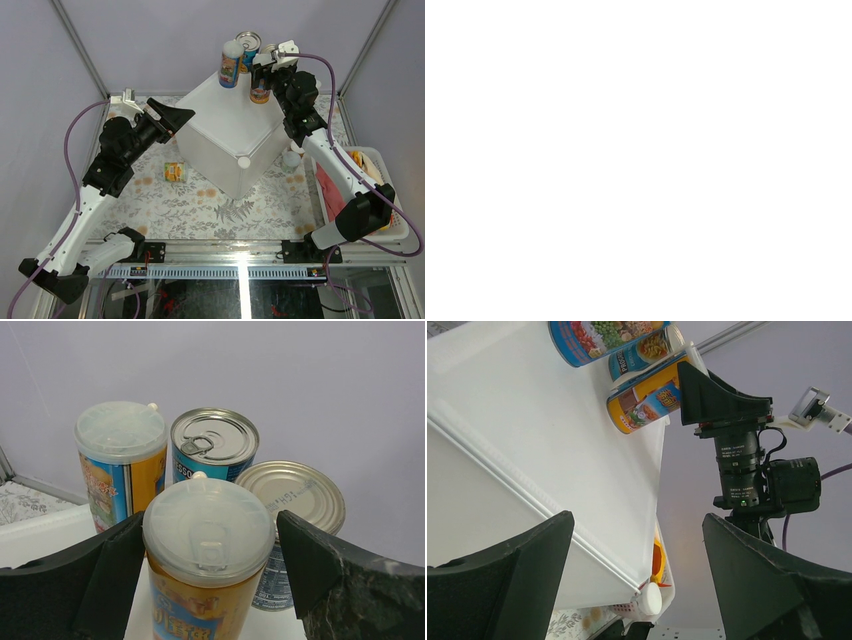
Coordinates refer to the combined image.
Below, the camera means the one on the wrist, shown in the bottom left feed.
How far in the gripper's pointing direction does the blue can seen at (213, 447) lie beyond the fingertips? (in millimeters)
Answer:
About 101 mm.
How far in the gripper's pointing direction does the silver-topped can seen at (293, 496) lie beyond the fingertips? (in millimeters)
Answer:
About 36 mm.
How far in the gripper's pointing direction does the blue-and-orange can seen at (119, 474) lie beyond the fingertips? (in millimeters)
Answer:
About 38 mm.
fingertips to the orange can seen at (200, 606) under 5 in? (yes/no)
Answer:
Yes.
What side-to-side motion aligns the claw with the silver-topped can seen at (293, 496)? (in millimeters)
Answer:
Right by 59 mm.
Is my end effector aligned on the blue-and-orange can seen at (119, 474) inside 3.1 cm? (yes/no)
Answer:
No.
